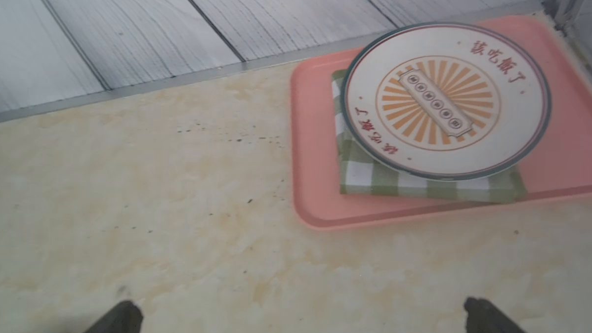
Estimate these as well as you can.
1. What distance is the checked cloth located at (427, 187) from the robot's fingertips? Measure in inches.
8.8 inches
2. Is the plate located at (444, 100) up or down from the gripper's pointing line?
Down
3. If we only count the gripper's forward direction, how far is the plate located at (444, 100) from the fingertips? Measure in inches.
9.6 inches
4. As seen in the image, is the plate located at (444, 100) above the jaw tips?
Yes
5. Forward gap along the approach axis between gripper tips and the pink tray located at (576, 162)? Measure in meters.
0.191 meters
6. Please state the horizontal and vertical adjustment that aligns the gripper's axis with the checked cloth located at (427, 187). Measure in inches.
4.2 inches to the right, 3.7 inches down
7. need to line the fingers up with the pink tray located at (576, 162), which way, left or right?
Right
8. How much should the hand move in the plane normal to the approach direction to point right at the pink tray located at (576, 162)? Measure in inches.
9.6 inches to the right, 3.1 inches down
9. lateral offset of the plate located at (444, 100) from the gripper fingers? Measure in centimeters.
13.8 centimeters to the right
